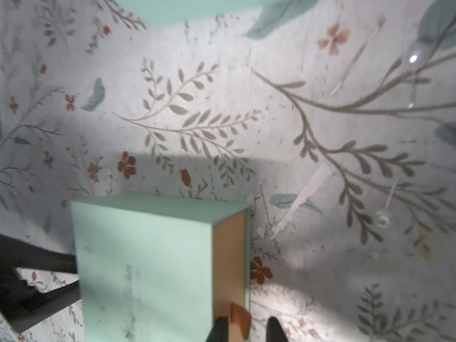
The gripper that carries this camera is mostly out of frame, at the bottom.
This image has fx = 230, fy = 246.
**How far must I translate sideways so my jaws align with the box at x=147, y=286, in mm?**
Left: 47 millimetres.

